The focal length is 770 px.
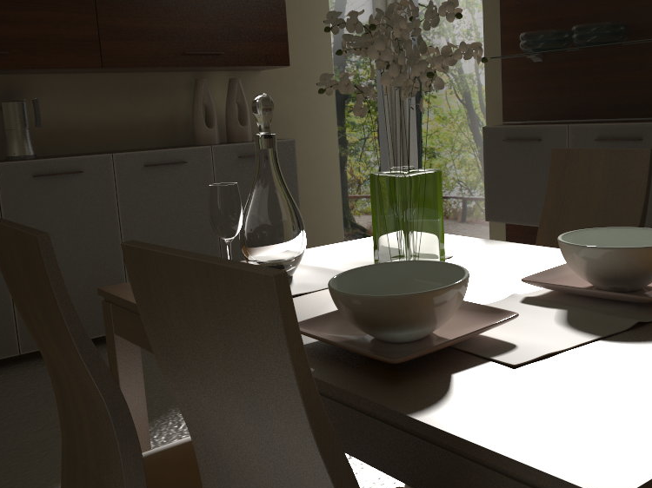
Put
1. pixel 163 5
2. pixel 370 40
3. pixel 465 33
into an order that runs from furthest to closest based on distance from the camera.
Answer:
pixel 465 33
pixel 163 5
pixel 370 40

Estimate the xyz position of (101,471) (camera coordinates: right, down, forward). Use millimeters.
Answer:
(-395, 400, 1387)

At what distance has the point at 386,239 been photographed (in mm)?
1603

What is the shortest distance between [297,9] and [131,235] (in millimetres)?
1942

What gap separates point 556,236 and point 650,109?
198 cm

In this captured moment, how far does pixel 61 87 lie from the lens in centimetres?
429

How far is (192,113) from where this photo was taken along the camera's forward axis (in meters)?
4.59

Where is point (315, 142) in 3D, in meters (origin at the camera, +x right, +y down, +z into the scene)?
(-0.07, -0.70, 5.30)

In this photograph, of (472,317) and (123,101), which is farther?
(123,101)

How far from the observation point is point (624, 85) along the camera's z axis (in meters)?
4.07

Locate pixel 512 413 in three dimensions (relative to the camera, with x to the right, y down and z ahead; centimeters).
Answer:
(23, 21, 95)

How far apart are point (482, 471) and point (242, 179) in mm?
3843

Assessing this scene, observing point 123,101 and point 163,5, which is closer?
point 163,5

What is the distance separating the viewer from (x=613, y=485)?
755mm

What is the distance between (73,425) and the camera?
149 cm

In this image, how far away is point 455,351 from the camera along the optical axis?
121cm

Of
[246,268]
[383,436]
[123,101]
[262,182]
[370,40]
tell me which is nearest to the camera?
[246,268]

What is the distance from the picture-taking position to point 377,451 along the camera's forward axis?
1044 millimetres

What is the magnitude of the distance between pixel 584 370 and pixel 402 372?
259 millimetres

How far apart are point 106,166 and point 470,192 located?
2.48 metres

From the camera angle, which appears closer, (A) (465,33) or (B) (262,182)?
(B) (262,182)

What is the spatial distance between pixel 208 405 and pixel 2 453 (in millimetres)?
2224

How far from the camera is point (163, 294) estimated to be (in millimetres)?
989
